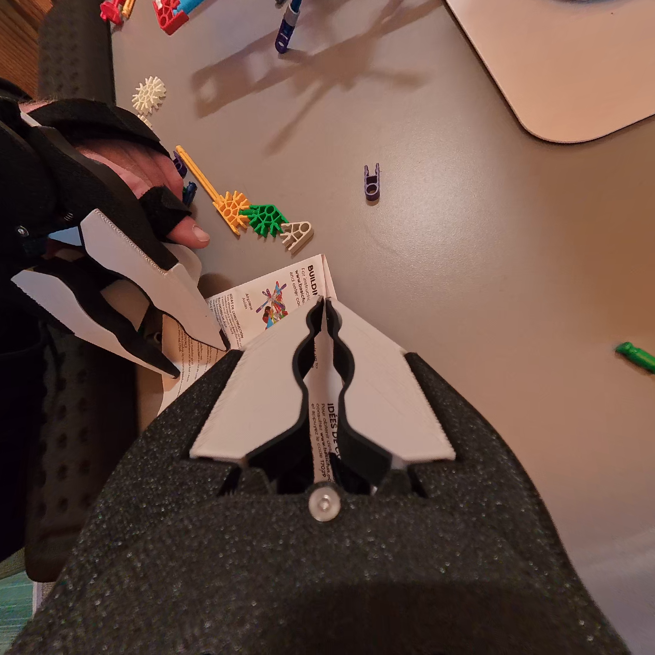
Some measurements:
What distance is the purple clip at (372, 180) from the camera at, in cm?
around 18.6 cm
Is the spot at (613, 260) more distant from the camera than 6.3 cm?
yep
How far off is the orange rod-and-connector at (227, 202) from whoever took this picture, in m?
around 0.216 m
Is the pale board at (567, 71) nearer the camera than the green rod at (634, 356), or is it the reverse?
the green rod
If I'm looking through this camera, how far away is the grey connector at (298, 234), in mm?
around 195 mm
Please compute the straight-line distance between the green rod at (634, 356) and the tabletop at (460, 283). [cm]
around 8.1 cm
